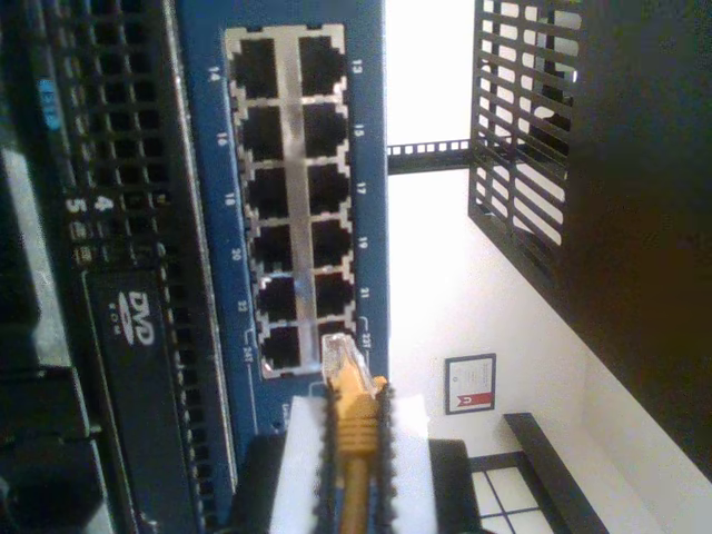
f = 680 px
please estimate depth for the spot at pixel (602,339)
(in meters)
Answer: Its depth is about 0.396 meters.
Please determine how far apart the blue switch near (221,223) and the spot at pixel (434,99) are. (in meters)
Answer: Estimated: 2.690 meters.
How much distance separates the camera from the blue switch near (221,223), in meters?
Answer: Roughly 0.161 meters from the viewpoint.
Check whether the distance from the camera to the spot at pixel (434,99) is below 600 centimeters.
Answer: yes
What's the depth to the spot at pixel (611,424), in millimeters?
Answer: 4615 millimeters from the camera.
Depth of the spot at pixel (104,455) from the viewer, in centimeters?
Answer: Looks like 16.9 centimeters.
